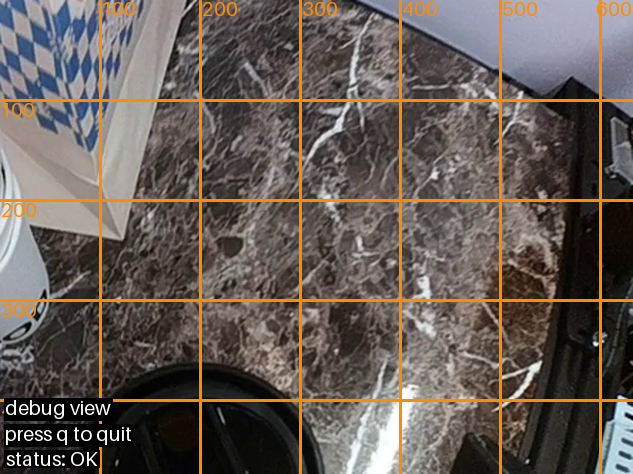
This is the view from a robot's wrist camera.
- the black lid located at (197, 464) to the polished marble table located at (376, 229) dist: 22.6 cm
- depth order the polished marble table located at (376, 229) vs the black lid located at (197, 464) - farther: the polished marble table
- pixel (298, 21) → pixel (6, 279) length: 34.4 cm
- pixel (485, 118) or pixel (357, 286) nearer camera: pixel (357, 286)
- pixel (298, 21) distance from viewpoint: 41.7 cm
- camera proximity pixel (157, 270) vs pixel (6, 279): pixel (6, 279)
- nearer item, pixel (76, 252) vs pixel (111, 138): pixel (111, 138)
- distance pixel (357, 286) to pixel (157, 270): 12.9 cm
